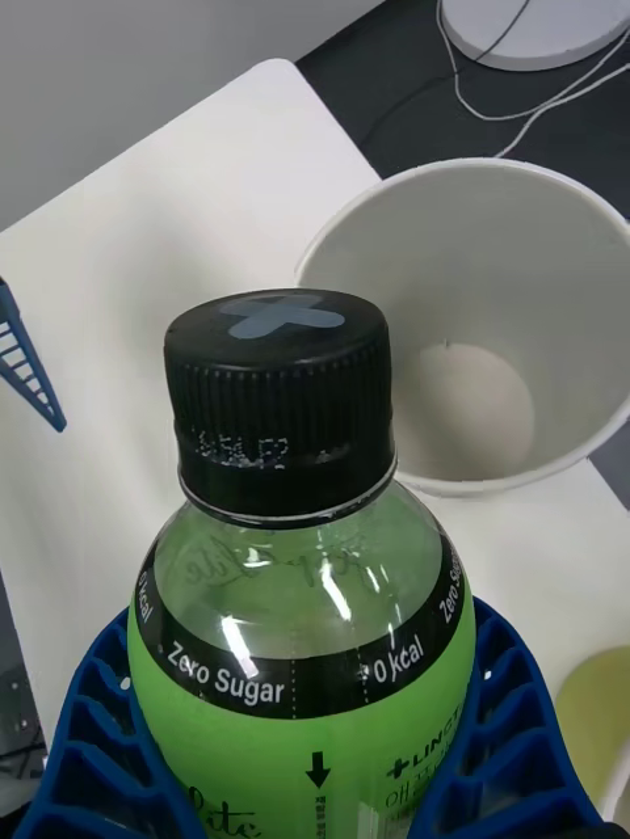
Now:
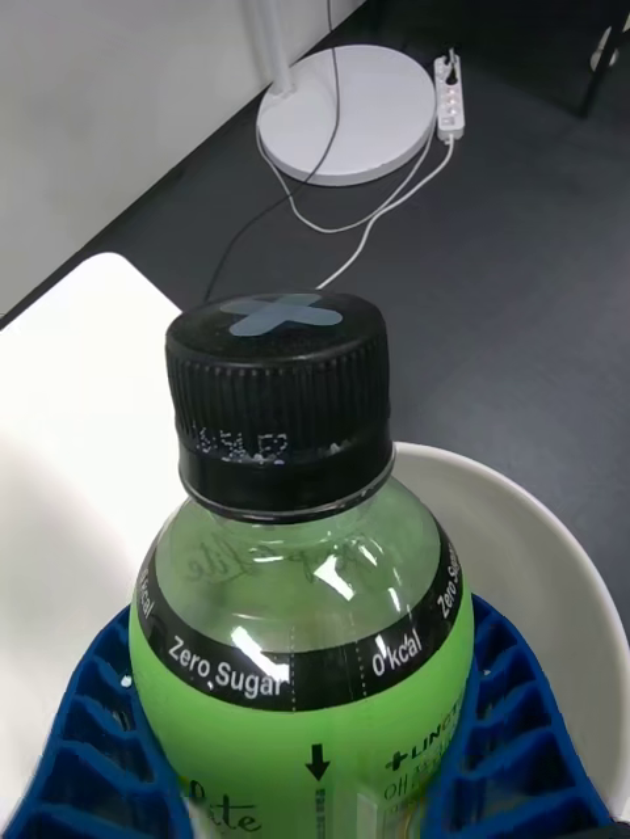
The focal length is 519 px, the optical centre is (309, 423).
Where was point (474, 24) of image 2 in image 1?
out of view
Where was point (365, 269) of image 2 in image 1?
hidden
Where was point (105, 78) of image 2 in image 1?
out of view
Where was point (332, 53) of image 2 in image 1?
out of view
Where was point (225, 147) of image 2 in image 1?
[401, 12]
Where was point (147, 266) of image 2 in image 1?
hidden
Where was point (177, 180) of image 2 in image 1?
[345, 42]
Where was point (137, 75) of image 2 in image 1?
out of view
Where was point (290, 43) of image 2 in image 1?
out of view
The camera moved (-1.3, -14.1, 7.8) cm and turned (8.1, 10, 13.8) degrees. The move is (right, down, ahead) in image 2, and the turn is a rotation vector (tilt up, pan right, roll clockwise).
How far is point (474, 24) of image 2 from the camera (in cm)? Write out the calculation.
In image 1: out of view, so can't triangulate
Depth by eye ≈ 178.4 cm
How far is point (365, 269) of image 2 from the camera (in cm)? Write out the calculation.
In image 1: hidden, so can't triangulate
Depth by eye ≈ 144.5 cm
